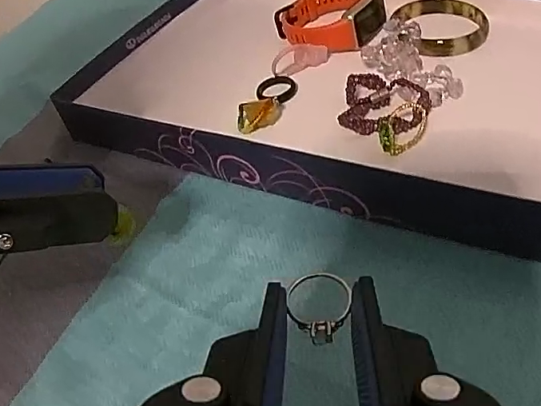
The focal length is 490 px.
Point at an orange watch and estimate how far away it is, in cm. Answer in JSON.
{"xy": [363, 18], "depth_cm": 28.0}
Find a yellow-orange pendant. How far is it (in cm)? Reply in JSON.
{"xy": [256, 116], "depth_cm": 24.7}
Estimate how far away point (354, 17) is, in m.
0.273
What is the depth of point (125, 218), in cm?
16.3
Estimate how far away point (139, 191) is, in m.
0.236
